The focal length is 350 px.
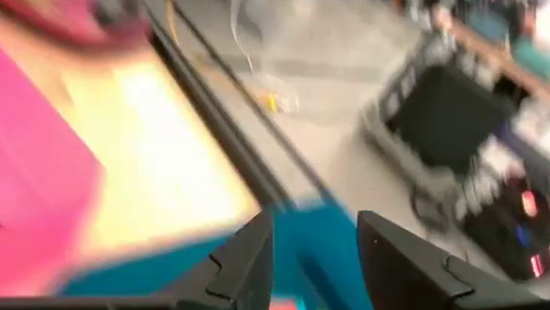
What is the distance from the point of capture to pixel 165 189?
28.0 centimetres

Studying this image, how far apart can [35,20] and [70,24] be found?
32 millimetres

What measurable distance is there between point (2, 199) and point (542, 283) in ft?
8.547

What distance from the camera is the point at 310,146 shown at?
210.7cm

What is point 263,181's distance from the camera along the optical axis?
0.313 meters

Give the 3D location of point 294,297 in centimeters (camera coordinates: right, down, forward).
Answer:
(1.4, 10.3, 25.2)

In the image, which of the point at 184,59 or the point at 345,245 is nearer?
the point at 345,245

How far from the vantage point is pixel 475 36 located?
1.964 metres

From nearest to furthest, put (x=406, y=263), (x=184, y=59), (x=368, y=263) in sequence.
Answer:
(x=406, y=263), (x=368, y=263), (x=184, y=59)

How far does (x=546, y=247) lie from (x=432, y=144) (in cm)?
81.0

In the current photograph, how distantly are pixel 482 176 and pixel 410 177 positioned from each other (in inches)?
17.72

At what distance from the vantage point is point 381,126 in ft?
8.062

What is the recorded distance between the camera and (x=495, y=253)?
2026mm

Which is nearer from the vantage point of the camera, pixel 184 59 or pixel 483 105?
pixel 184 59

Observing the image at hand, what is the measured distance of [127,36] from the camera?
0.389m

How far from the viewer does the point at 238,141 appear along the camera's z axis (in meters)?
0.340

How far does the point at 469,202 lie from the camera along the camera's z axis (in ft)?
7.149

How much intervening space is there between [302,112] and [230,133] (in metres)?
2.048

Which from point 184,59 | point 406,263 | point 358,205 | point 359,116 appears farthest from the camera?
point 359,116

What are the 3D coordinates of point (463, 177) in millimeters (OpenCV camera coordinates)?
(1213, 144, 2246)

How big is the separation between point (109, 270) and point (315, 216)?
13.2 centimetres

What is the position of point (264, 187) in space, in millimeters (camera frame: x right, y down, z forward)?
(-9, 28, 310)

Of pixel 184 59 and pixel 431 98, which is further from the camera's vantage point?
pixel 431 98
